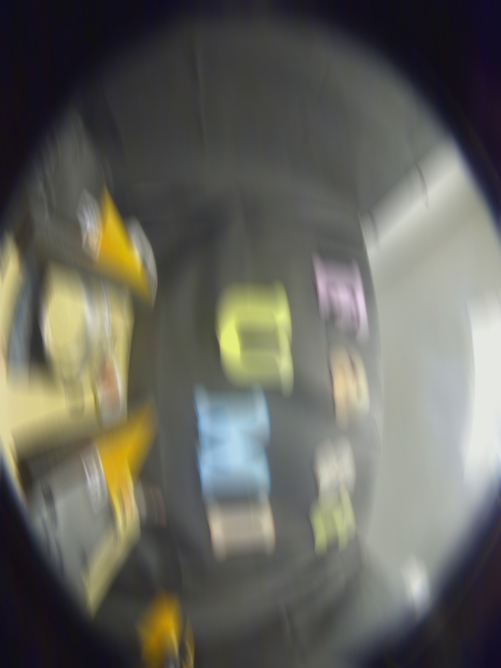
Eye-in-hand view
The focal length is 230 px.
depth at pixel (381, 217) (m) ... 1.067
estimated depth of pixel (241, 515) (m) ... 0.733
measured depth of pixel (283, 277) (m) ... 0.984
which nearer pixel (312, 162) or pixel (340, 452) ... pixel (312, 162)
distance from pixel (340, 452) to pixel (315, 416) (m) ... 0.269
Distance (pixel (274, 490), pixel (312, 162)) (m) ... 1.479
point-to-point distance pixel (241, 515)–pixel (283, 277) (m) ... 1.098
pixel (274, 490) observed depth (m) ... 0.794
